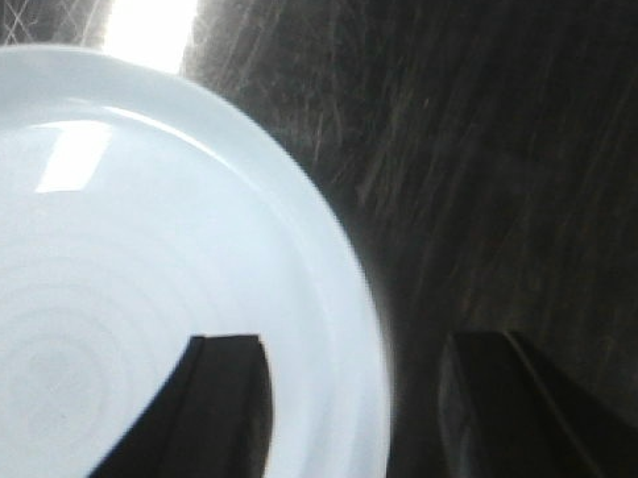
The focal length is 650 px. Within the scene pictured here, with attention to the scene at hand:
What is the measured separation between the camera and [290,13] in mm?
209

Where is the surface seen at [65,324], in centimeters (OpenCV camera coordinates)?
(-7.6, 2.6, 20.4)

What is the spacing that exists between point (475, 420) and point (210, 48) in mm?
164

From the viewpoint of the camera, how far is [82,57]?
20.9 cm

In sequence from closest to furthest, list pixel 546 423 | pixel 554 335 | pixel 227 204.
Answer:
pixel 546 423 → pixel 554 335 → pixel 227 204

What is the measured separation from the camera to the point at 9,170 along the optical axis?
0.21m

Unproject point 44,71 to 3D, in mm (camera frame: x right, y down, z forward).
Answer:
(-85, -52, 207)

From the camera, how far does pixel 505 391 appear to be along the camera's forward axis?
0.09 m

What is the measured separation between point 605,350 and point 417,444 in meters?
0.06

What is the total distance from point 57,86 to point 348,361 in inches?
4.96

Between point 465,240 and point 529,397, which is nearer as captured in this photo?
point 529,397

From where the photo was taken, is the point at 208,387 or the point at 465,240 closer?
the point at 208,387

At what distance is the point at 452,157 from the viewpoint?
7.61 inches

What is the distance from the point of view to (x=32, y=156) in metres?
0.21

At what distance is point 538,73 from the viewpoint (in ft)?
0.63

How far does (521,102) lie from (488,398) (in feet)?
0.41

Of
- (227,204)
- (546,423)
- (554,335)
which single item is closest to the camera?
(546,423)

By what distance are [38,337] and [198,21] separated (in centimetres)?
11.2

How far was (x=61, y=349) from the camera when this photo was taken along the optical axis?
0.666 ft

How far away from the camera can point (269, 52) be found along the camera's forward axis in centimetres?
20.9

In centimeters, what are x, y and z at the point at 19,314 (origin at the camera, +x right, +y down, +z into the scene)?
(-9.1, 2.3, 20.6)

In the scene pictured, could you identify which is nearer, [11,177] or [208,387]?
[208,387]

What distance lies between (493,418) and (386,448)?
0.345 ft
